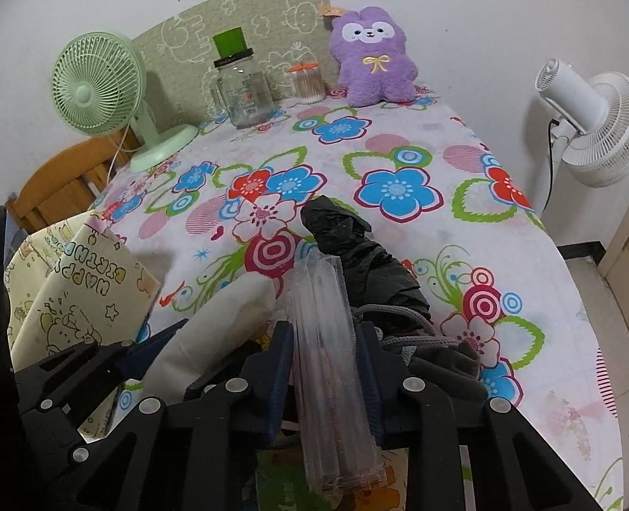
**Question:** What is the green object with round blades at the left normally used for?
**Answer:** Blowing air to cool people

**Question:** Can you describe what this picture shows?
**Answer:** A robot gripper is in front of a table with a floral cloth, which holds a clear plastic bundle, a crumpled black bag, a jar, a plush toy and a green fan.

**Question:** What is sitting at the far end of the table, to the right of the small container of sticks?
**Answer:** It is a fuzzy purple plush toy with a yellow bow.

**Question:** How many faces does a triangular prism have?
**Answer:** Five faces

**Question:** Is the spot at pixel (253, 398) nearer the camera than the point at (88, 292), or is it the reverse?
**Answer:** The spot at pixel (253, 398)

